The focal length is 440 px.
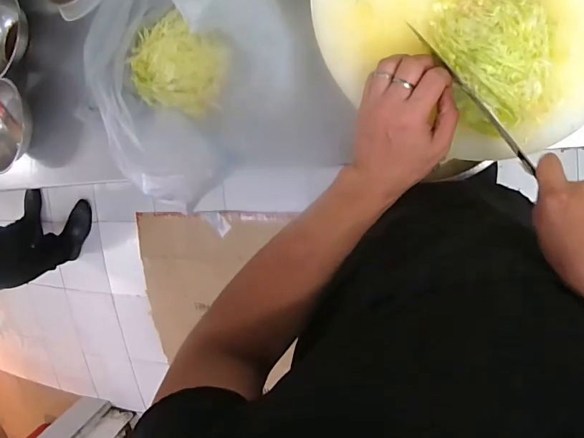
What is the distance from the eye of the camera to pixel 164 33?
1.837 feet

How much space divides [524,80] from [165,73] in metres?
0.443

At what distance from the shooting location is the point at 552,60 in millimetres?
374

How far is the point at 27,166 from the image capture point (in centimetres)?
67.8

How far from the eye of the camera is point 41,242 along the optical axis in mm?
1561

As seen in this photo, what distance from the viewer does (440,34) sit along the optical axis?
0.399 m

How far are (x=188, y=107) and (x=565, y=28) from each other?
1.577 feet

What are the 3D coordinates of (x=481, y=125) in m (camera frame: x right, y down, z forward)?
(0.186, -0.092, 0.402)

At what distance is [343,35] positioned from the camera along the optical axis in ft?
1.413

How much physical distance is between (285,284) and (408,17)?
0.290 meters

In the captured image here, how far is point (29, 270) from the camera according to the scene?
4.956 feet

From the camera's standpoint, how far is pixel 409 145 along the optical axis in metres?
0.385

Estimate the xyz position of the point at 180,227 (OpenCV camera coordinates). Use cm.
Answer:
(-40.2, 3.5, 154.9)

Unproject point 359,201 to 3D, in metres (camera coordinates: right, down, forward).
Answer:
(0.063, -0.017, 0.408)

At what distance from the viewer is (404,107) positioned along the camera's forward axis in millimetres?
375
